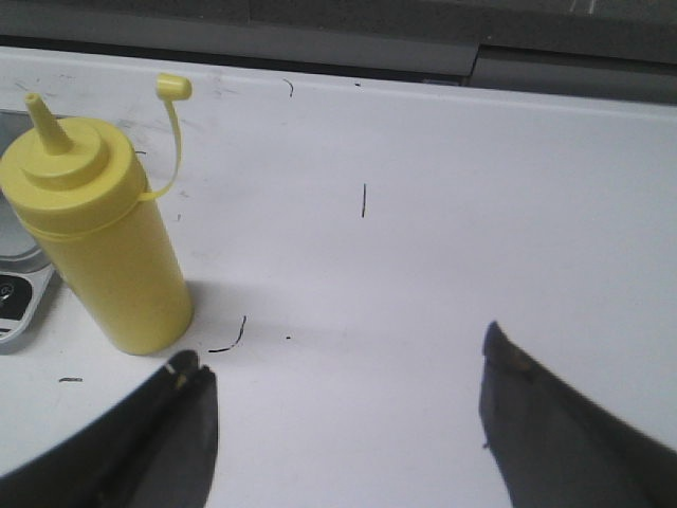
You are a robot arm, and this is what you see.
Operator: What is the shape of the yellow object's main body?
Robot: Roughly cylindrical
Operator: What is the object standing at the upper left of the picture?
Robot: It is a yellow squeeze bottle with a pointed nozzle and an attached cap.
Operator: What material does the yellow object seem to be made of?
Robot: Plastic
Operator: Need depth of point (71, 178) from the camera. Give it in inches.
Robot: Point (71, 178) sits about 9.1 inches away.
